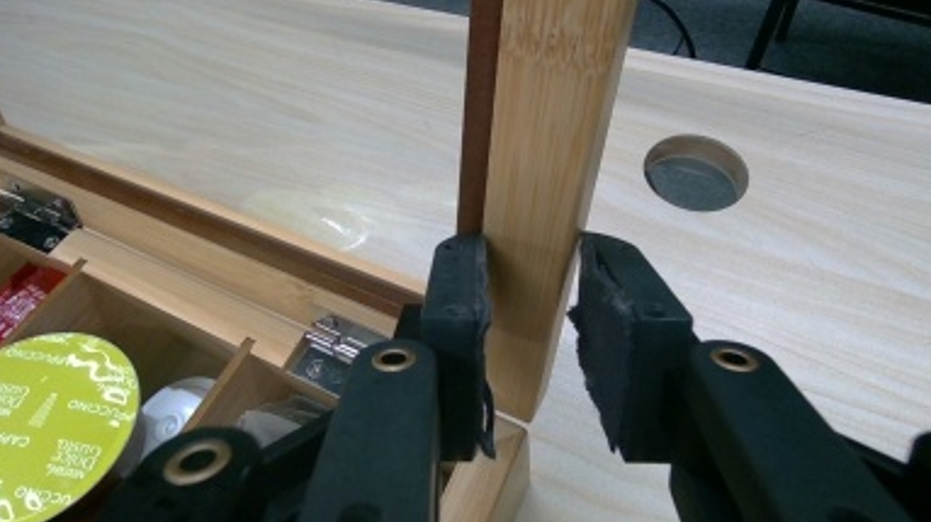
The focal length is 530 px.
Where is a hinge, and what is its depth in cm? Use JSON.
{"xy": [37, 219], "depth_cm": 18.0}
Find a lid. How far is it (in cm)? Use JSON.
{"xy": [54, 387], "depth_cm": 14.5}
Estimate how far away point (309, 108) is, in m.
0.310
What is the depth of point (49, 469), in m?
0.134
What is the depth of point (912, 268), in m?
0.224
